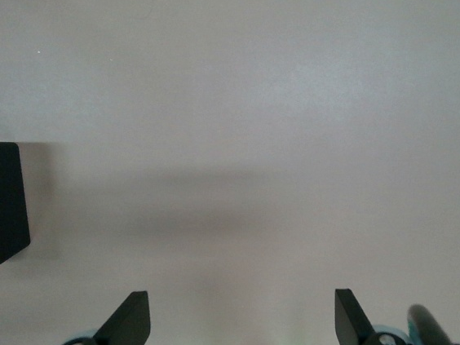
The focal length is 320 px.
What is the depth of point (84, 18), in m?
0.590
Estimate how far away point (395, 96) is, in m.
0.602
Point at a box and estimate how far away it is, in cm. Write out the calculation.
Pixel: (12, 200)
Edge pixels: (15, 143), (15, 254)
Span in the image = 254 - 143 = 111 px
True span ≈ 22.4 cm
Depth = focal length · true span / span in the image = 320 · 22.4 / 111 = 64.6 cm
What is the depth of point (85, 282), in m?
0.695
